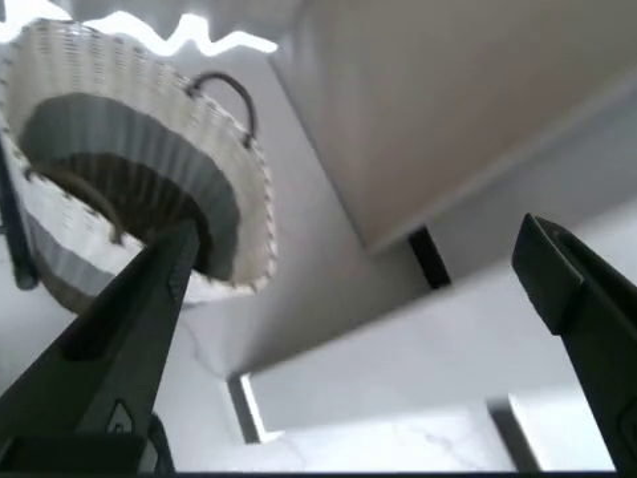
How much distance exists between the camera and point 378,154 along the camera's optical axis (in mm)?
1262

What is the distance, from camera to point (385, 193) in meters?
1.262

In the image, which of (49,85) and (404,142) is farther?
(404,142)

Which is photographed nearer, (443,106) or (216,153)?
(216,153)

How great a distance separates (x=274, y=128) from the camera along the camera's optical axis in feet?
4.390

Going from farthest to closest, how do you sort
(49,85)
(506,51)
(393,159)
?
(393,159), (506,51), (49,85)

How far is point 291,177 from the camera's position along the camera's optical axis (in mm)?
1296

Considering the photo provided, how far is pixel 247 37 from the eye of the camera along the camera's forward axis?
1468mm

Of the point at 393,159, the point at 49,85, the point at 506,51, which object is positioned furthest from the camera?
the point at 393,159

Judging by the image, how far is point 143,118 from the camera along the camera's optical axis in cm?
78.3

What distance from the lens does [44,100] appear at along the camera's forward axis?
68.6 cm

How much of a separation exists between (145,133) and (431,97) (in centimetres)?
69.7

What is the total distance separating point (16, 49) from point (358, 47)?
0.898 meters

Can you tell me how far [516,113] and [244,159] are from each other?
0.614 m

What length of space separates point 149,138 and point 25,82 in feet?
0.701

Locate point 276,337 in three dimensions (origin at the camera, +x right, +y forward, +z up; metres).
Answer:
(-0.105, 1.075, -0.247)

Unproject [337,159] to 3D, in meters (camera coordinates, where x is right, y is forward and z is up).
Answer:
(0.062, 1.395, 0.257)

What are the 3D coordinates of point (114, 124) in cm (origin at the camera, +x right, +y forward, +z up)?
(-37.5, 79.0, 21.2)

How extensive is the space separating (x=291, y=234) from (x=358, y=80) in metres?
0.501

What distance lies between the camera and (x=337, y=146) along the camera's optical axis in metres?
1.385

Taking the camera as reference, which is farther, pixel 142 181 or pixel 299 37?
pixel 299 37

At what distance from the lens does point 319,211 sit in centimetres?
130.2

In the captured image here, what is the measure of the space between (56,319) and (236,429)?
44.5 cm
